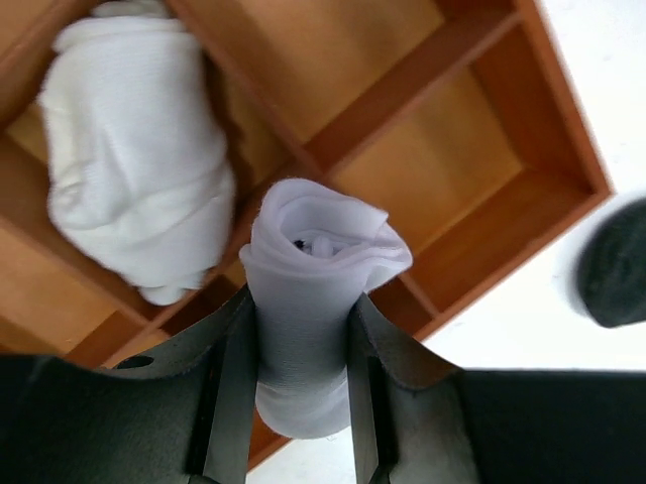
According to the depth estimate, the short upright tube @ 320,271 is 10.7 cm from the camera.
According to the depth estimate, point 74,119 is 11.4 cm from the camera.
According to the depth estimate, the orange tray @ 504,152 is 19.4 cm from the camera.
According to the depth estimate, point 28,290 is 17.6 cm from the camera.
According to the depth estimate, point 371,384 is 8.1 cm from the camera.
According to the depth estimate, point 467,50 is 12.8 cm from the camera.
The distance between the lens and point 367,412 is 8.9 cm.
